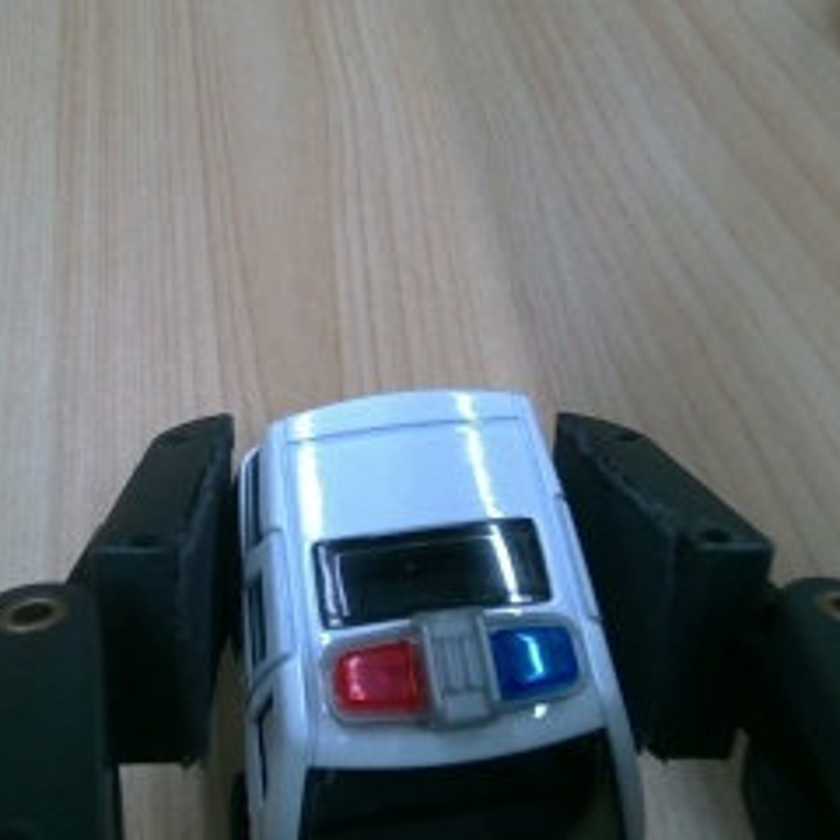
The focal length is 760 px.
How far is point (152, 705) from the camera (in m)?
0.074
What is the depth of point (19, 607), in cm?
6.7
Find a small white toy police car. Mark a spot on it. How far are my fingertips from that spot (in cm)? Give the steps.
Where the fingertips would meet: at (388, 465), depth: about 11.2 cm
Small white toy police car: at (439, 722), depth: about 6.5 cm
Ahead = object depth - fingertip depth = 6.5 - 11.2 = -4.7 cm
Right of the fingertips: about 0.1 cm
Down from the fingertips: about 1.9 cm
Straight-line distance = sqrt(ahead^2 + right^2 + down^2) = sqrt((-4.7)^2 + 0.1^2 + 1.9^2) = 5.1 cm
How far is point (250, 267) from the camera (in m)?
0.132
